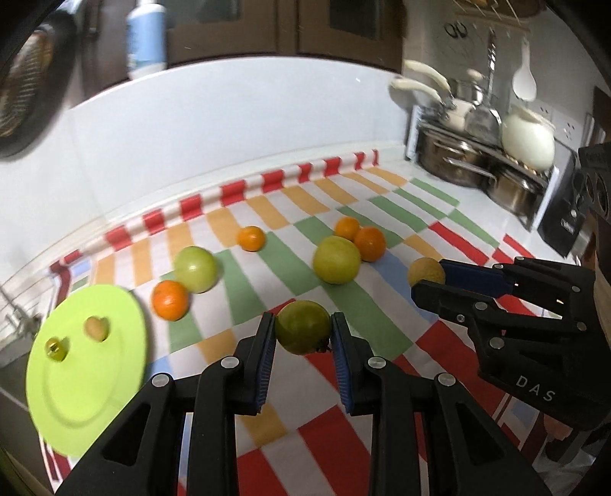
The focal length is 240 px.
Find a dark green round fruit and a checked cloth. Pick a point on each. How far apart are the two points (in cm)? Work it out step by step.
Dark green round fruit: pixel (303, 331), depth ≈ 10.7 cm
Checked cloth: pixel (267, 267), depth ≈ 27.0 cm
Difference in the image plane ≈ 4.7 cm
Depth difference = 27.0 - 10.7 = 16.3 cm
Total distance = √(difference in the image plane² + depth difference²) = √(4.7² + 16.3²) = 17.0 cm
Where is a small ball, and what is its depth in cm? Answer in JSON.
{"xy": [426, 270], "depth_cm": 13.5}
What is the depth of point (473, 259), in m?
0.278
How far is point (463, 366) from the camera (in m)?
0.167
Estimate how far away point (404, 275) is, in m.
0.259
